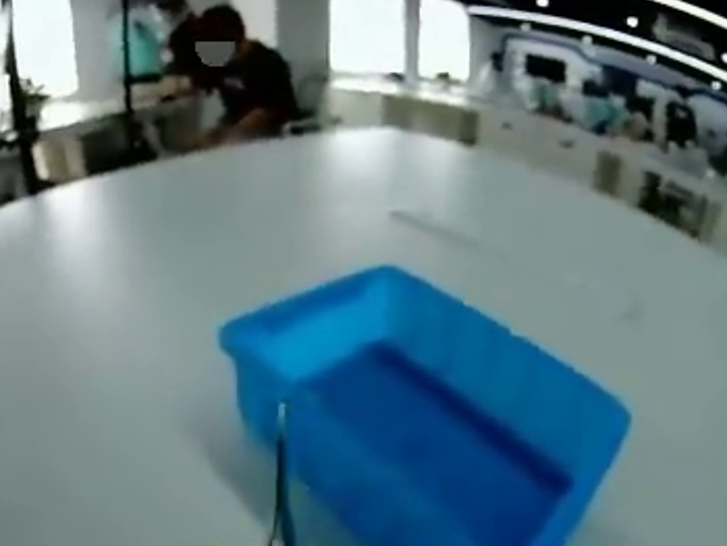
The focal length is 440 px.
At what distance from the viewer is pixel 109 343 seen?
262 mm

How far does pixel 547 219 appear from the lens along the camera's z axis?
24.04 inches

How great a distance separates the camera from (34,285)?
1.053 ft

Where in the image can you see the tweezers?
[281,497]

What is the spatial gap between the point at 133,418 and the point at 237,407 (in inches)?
2.34

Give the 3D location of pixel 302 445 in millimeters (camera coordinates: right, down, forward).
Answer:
(-25, 74, 180)

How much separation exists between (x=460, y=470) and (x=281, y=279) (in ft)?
0.713

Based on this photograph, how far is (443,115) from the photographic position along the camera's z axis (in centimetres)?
329.2

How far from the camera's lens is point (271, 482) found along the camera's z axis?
18.7 cm

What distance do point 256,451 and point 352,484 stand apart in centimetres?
6.5

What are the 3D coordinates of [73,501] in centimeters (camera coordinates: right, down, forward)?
(-13.3, 10.5, 15.3)

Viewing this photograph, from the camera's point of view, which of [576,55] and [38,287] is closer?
[38,287]

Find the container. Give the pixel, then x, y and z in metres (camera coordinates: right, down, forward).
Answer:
(437, 434), at (0.042, 0.085, 0.225)

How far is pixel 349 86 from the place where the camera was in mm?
3160

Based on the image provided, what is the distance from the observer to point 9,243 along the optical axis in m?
0.398

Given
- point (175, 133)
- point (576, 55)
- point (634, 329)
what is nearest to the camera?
point (634, 329)

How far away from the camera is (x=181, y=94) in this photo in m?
2.054

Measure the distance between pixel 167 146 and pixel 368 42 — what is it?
3.311m

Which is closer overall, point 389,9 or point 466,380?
point 466,380
